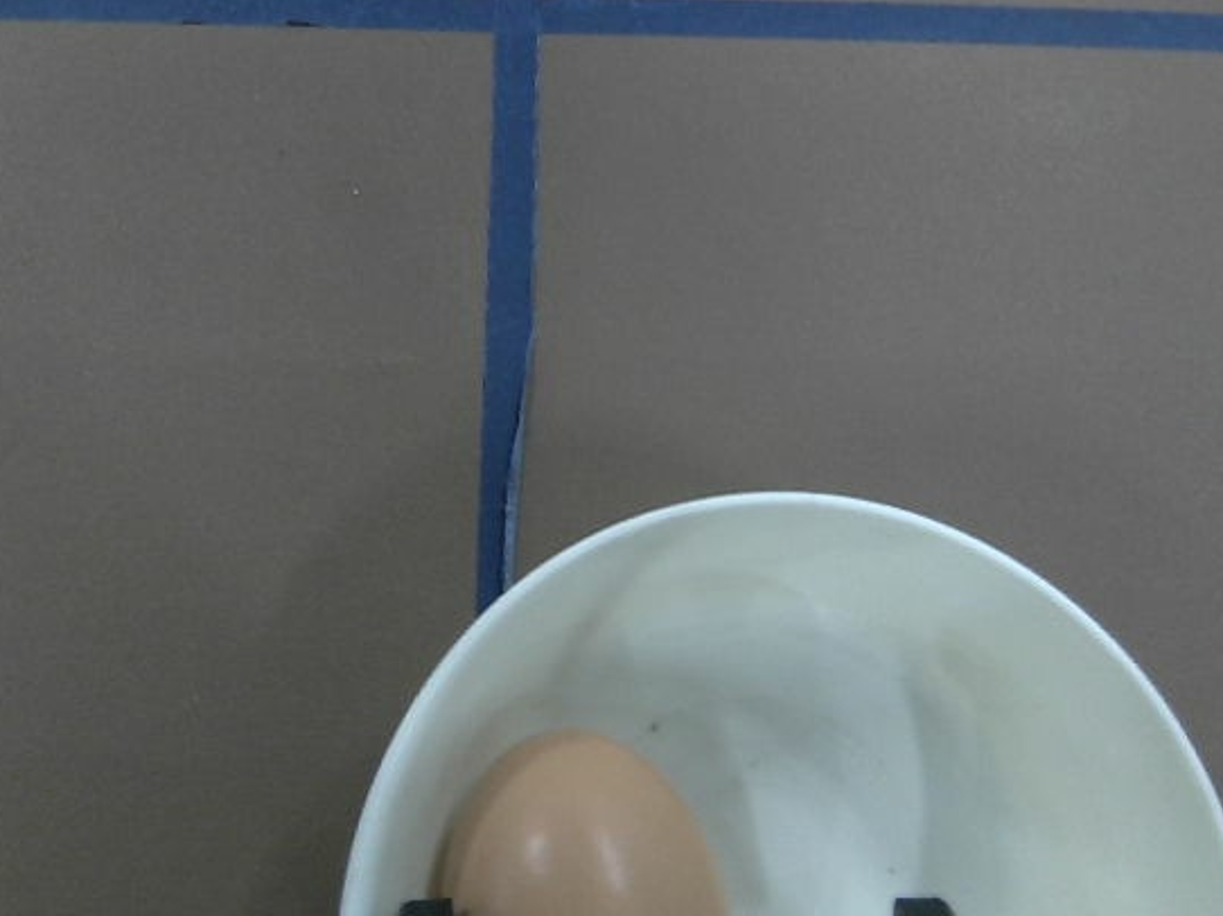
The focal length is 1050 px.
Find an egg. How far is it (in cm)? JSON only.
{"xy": [576, 831], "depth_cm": 15.2}
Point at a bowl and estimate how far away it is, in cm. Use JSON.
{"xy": [885, 718], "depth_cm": 18.3}
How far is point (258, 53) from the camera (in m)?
0.221
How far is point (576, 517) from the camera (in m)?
0.198
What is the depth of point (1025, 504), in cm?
20.3
